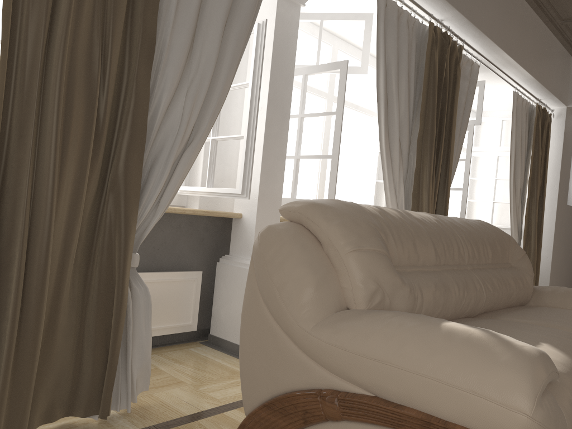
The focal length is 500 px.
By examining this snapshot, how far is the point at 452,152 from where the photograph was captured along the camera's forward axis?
360 centimetres

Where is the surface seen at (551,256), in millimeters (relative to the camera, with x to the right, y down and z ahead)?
(2938, 466, 5479)

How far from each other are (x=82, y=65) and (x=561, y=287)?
2.64 metres

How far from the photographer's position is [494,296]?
2.30 m

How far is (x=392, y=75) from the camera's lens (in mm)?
3120

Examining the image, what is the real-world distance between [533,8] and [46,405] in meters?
4.75

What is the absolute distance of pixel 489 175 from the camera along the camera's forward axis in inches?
236

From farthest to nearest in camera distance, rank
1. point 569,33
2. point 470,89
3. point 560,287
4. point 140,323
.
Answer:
1. point 569,33
2. point 470,89
3. point 560,287
4. point 140,323

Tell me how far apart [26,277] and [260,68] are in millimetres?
1501

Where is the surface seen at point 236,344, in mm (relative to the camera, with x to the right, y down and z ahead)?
(-284, 740, 2810)

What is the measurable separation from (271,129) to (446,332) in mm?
1836

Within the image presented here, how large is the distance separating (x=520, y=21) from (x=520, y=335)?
345 centimetres

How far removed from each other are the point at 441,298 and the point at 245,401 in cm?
81

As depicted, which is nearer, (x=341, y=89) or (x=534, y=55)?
(x=341, y=89)

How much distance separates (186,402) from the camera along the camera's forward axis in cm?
207

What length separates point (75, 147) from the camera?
162 cm

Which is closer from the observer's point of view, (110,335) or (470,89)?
(110,335)

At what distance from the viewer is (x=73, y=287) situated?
173 cm

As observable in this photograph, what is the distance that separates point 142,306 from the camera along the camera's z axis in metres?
1.91

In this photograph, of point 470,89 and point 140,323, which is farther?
point 470,89

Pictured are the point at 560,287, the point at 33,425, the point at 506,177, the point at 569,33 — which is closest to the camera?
the point at 33,425

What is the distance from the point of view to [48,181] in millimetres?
1534

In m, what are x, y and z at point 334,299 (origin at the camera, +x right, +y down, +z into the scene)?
(0.16, 0.28, 1.61)
